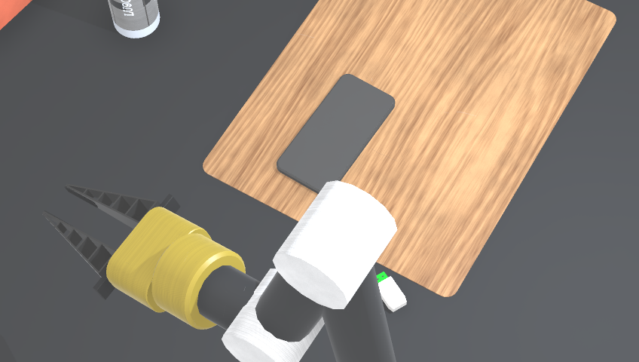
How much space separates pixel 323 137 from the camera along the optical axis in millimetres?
1529

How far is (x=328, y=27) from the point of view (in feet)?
5.274

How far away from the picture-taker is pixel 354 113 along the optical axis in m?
1.543

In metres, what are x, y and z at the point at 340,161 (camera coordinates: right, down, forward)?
(0.023, -0.020, 1.515)

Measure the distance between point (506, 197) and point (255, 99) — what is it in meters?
0.294

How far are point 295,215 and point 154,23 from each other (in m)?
0.287

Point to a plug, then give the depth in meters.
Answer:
(390, 292), 1.442 meters

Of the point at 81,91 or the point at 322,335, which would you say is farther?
the point at 81,91

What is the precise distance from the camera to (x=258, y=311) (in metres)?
1.143

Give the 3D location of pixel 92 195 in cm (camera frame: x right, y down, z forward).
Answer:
(-21.3, 1.4, 133.4)

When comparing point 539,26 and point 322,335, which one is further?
point 539,26

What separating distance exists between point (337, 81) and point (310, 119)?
0.191 feet

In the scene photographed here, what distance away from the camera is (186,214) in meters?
1.498

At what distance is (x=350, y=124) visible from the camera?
1537mm

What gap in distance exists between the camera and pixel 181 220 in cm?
125.1

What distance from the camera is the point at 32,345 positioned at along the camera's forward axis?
143.0 centimetres

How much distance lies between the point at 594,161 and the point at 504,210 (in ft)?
0.378
